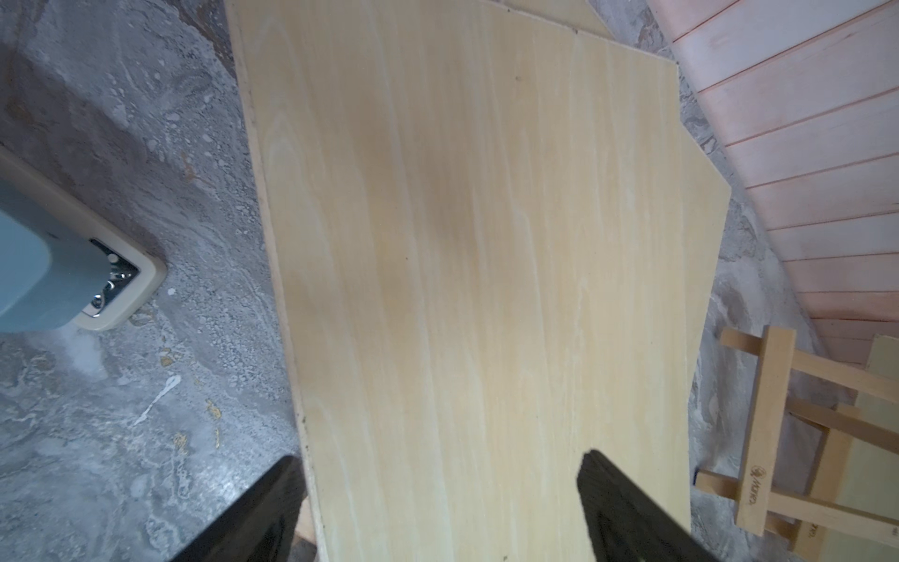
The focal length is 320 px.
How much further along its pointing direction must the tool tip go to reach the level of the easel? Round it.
0.11 m
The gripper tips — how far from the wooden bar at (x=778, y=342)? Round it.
0.38 m
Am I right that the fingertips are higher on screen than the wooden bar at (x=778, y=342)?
no
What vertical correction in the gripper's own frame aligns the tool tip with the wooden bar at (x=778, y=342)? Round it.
0.09 m down
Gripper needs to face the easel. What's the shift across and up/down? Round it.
0.34 m to the right / 0.21 m down
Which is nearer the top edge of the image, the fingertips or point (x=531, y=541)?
the fingertips
